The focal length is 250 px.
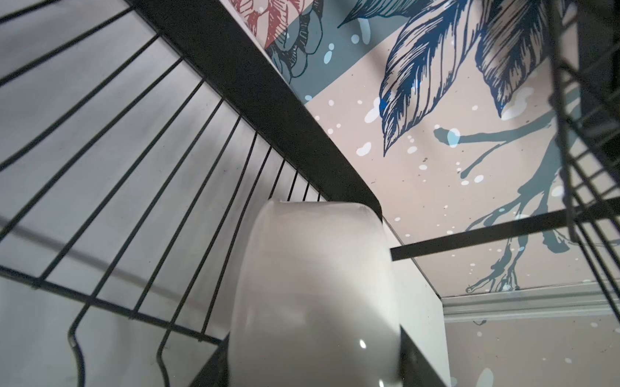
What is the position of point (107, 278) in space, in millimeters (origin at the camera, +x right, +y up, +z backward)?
(-95, -38, -120)

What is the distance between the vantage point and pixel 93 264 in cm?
11.8

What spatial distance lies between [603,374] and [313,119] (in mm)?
616

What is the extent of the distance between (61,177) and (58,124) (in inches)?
0.96

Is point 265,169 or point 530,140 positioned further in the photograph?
point 530,140

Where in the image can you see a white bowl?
[310, 300]

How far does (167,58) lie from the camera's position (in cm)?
17.6

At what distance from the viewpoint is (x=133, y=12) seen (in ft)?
0.541

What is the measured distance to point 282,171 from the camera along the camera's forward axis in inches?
9.30

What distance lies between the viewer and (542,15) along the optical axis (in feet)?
0.865

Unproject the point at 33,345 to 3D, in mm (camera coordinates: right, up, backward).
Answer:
(-108, -56, -100)

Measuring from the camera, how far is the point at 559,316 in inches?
18.74

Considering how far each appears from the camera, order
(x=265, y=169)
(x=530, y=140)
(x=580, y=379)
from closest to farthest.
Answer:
(x=265, y=169), (x=530, y=140), (x=580, y=379)

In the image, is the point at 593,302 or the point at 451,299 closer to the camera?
the point at 593,302

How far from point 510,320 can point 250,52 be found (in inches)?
26.89

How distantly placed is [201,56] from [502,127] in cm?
38.6

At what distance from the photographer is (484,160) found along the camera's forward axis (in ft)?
1.241

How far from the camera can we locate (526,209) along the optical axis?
1.344ft
